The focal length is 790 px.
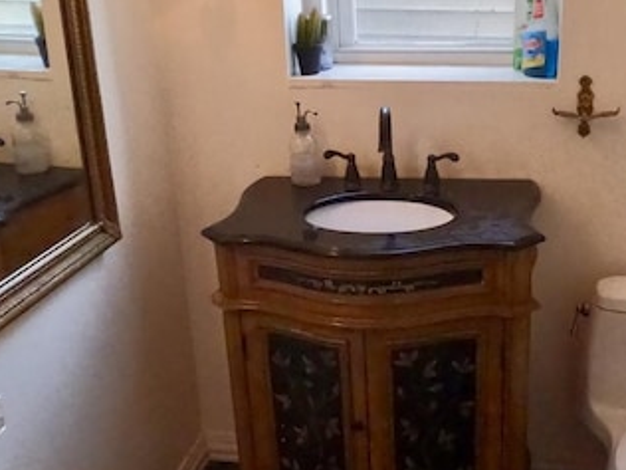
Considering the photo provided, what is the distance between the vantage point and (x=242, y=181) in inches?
80.9

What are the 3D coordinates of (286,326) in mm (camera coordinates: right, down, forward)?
(-50, 188, 1650)

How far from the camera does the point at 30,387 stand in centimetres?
155

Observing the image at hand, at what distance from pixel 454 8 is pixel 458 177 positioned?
49cm

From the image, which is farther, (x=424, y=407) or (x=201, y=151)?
(x=201, y=151)

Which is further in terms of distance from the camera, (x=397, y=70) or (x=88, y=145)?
(x=397, y=70)

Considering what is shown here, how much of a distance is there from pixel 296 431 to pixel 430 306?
442mm

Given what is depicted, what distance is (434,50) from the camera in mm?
2087

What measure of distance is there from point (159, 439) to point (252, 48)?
102cm

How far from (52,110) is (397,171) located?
2.58 ft

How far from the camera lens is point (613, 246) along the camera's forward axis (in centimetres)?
187

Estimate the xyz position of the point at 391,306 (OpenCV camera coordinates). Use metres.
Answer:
(0.16, 0.14, 1.54)

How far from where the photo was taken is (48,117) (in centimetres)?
155

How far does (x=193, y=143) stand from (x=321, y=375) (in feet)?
2.40

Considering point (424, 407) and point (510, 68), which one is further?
point (510, 68)

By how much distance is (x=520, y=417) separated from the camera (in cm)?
164

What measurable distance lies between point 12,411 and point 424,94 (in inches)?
43.0

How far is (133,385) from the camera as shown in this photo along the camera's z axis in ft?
6.42

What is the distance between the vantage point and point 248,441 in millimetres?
1799

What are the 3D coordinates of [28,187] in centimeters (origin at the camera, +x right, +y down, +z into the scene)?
(-50, -9, 151)

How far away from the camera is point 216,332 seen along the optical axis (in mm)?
2247
